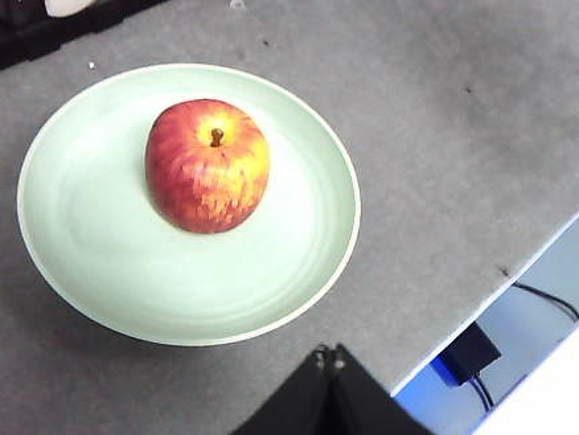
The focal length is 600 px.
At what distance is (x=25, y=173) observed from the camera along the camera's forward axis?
1.175ft

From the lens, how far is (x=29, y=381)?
326 mm

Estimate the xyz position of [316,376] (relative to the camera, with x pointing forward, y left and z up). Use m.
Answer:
(0.111, -0.005, -0.030)

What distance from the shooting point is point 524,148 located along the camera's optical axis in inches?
17.94

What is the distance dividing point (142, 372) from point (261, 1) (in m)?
0.310

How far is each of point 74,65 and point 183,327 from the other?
0.694 feet

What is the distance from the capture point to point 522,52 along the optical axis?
510 millimetres

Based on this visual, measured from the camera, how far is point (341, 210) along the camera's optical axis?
1.271 feet

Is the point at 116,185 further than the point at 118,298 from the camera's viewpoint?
Yes

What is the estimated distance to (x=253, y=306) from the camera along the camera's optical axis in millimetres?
359

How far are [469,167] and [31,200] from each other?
294 millimetres

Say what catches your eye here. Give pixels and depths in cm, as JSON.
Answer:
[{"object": "plate", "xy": [110, 245], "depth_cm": 36.6}]

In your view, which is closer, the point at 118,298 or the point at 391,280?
the point at 118,298

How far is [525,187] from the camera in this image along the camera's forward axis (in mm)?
437

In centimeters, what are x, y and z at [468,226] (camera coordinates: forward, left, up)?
(41.3, -12.5, -0.6)

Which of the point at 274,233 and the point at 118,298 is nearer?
the point at 118,298

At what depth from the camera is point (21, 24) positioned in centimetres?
41.5

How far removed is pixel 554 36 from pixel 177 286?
0.398 m
